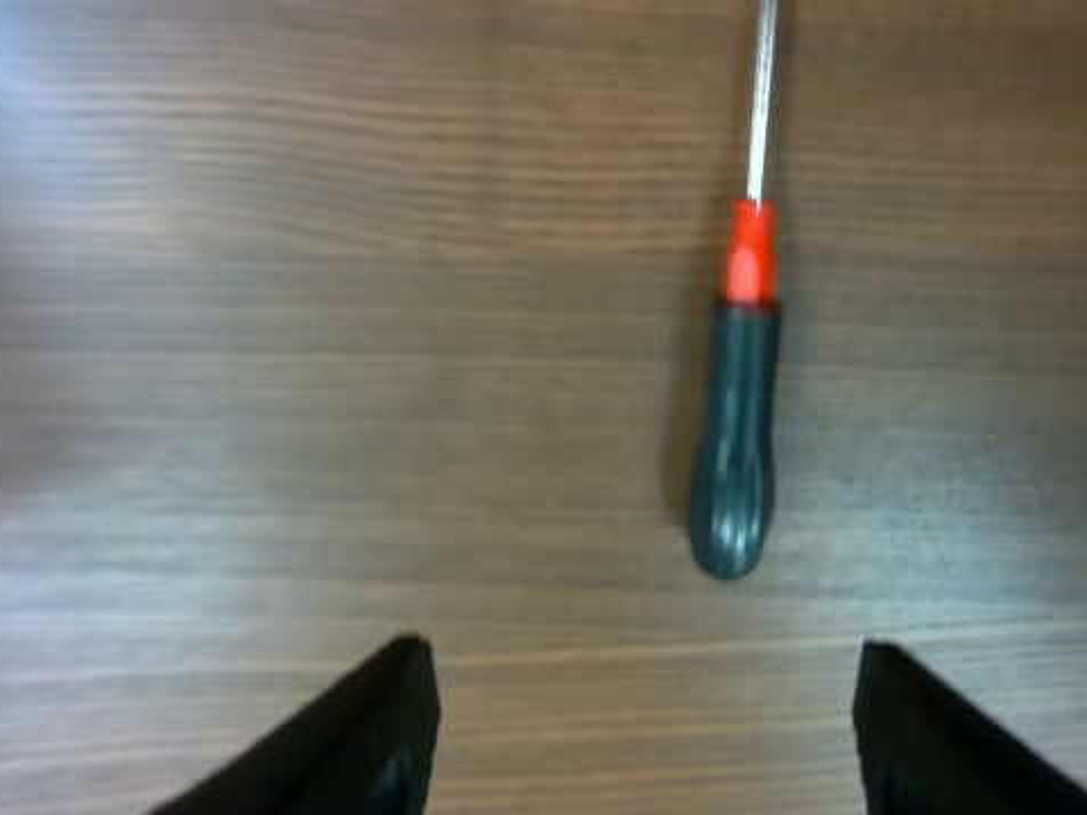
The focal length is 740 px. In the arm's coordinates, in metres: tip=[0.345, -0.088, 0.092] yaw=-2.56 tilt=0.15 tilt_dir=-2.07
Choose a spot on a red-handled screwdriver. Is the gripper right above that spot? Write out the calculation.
Red-handled screwdriver: at (732, 494)
Where the gripper would land: (597, 395)
Error right in the picture ≈ 0.033 m
Error up in the picture ≈ -0.021 m
Picture right, in the arm's axes = (cos(yaw), sin(yaw)) = (cos(-2.56), sin(-2.56)) = (-0.836, -0.549)
Picture up, in the arm's axes = (-sin(yaw), cos(yaw)) = (0.549, -0.836)
Move = error right × picture right + error up × picture up = 0.033 × (-0.836, -0.549) + (-0.021) × (0.549, -0.836) = (-0.039, -0.001) m
Target = tip + move = (0.345, -0.088) + (-0.039, -0.001) = (0.306, -0.089) m
Length of the move = √((-0.039)² + (-0.001)²) = 0.039 m
Lined up (within 0.02 m)? 0.039 ≥ 0.02, so no
